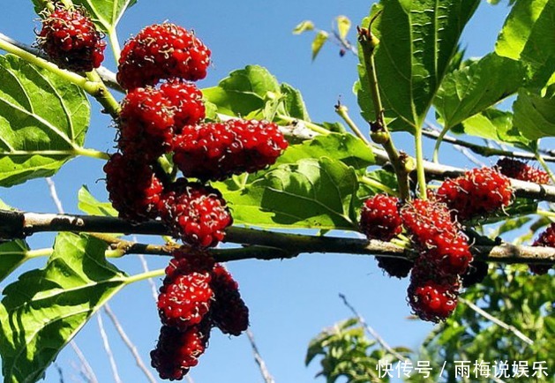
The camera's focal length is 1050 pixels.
Query: Check the length of the mulberry cluster at column 183, row 200.
A) 1cm B) 2cm C) 8cm D) 4cm
Result: C) 8cm
Query: The mulberry cluster at column 183, row 200 — how wide is it in reality?
A) 4cm B) 6cm
Result: A) 4cm
Query: camera to the mulberry cluster at column 183, row 200 distance pls
A) 4cm B) 13cm C) 24cm D) 7cm
Result: C) 24cm
Query: check: width of the unripe mulberry at column 227, row 148 < 3cm?
A) Yes B) No
Result: A) Yes
Query: Next, the distance between the unripe mulberry at column 227, row 148 and the green leaf at column 299, row 196.
A) 20cm B) 5cm C) 13cm D) 8cm
Result: B) 5cm
Query: What distance is the green leaf at column 299, row 196 from the camera at?
A) 29cm B) 14cm
Result: A) 29cm
